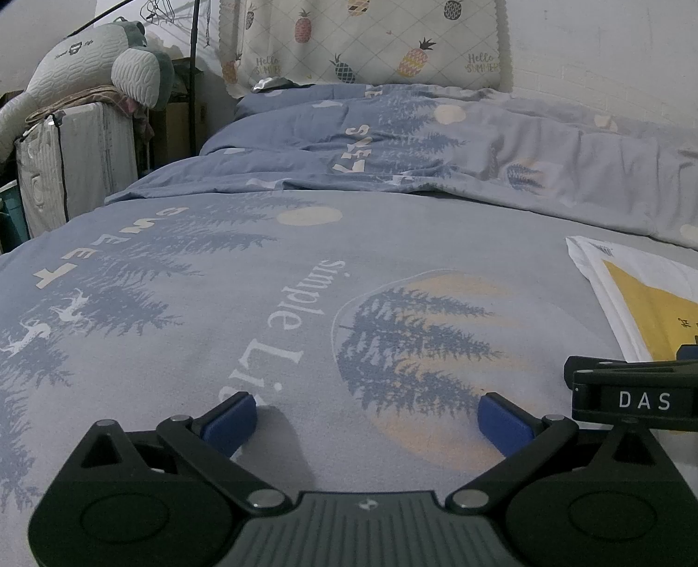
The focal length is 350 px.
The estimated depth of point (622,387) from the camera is 10 centimetres.
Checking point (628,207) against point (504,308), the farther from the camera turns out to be point (628,207).
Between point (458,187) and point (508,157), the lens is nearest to point (458,187).
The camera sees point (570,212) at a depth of 49 centimetres.
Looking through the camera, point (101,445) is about 7 centimetres away.
